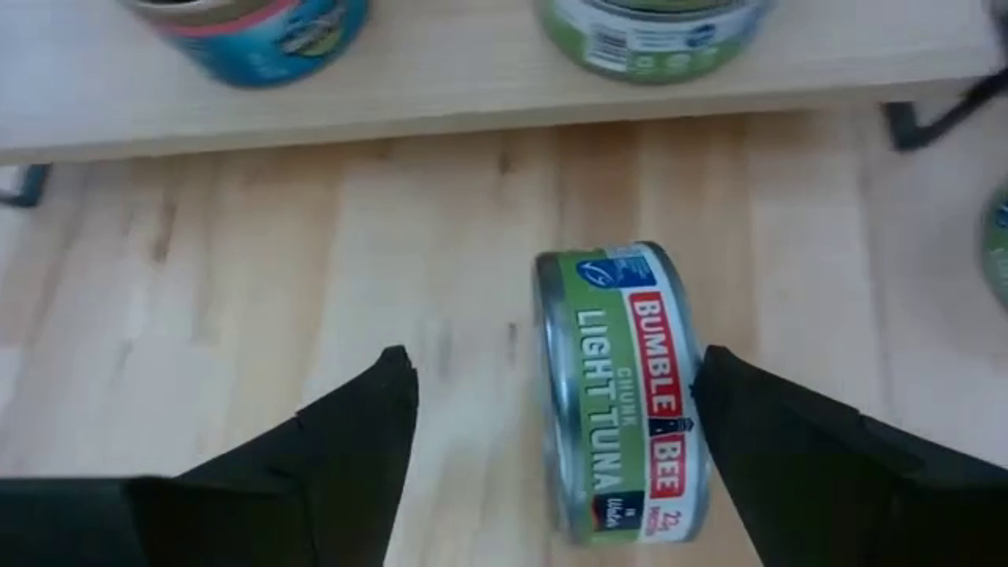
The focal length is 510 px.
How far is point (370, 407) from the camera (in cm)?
7.8
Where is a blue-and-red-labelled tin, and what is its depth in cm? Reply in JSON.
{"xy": [260, 41], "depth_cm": 15.9}
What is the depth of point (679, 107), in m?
0.17
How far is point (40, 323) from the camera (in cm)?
22.2
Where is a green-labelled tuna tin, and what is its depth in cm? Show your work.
Position in the image: (641, 46)
Opposite edges: (555, 41), (750, 41)
Span in the image = 750 − 555 = 195 px
Real span ≈ 6.1 cm
Depth = focal length × real span ÷ span in the image = 510 × 6.1 ÷ 195 = 16.0 cm
